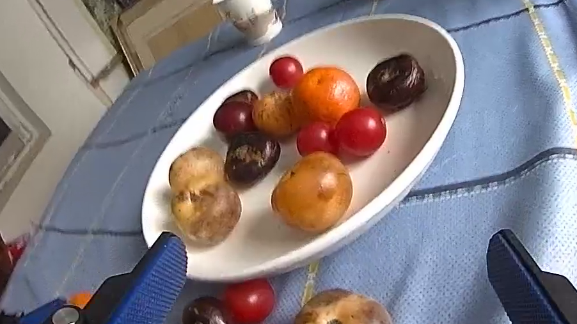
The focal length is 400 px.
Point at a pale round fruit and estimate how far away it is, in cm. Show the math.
Position in the image: (312, 197)
Edge pixels: (286, 222), (343, 165)
Apparent size = √((343 - 286)² + (222 - 165)²) = 81 px
True size ≈ 4.1 cm
Distance from the camera = focal length · true size / apparent size = 400 · 4.1 / 81 = 20.2 cm
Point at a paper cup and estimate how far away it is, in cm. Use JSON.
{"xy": [245, 3], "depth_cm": 47.9}
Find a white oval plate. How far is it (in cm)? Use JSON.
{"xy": [263, 245], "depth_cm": 22.5}
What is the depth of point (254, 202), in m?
0.262
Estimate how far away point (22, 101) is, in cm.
111.4
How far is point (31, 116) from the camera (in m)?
1.153
